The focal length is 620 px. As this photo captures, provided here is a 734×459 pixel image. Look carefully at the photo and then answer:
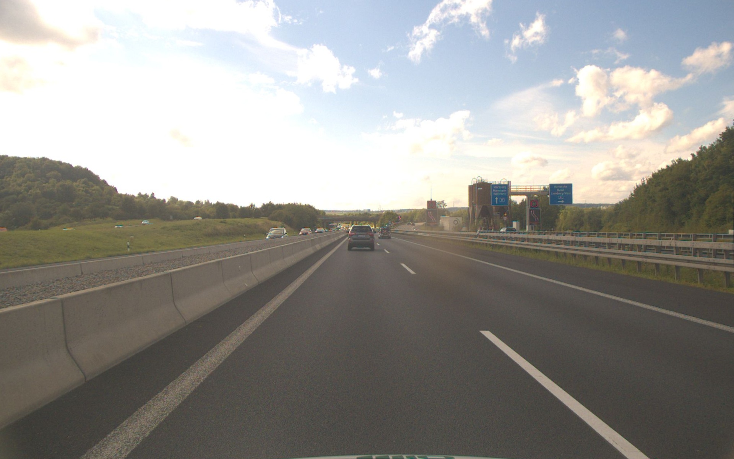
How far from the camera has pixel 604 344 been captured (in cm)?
825

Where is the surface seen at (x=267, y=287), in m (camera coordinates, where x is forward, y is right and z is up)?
(15.73, -2.69, -1.50)

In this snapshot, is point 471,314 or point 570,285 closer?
point 471,314

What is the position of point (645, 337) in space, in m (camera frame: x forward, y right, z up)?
(8.80, 3.88, -1.52)

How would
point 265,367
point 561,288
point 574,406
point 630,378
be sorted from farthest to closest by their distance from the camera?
point 561,288, point 265,367, point 630,378, point 574,406

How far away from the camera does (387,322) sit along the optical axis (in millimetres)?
10344

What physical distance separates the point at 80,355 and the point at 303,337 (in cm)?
320

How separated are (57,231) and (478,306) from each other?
199 ft

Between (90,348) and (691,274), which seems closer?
(90,348)

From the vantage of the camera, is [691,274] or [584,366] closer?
[584,366]

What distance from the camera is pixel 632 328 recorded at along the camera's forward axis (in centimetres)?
955

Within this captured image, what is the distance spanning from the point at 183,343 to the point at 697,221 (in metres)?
77.0

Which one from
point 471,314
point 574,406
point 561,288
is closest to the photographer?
point 574,406

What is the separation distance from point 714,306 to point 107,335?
11139mm

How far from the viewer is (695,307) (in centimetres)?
1206

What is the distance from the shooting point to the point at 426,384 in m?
6.13

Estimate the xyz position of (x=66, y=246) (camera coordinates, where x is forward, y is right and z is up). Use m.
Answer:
(49.76, -24.74, -1.58)

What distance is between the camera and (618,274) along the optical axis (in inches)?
814

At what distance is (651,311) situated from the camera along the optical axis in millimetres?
11653

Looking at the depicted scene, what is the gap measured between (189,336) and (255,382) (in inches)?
113

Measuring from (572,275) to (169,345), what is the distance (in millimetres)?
14931

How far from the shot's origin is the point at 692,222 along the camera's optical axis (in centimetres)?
7442

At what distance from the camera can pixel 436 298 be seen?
44.5ft
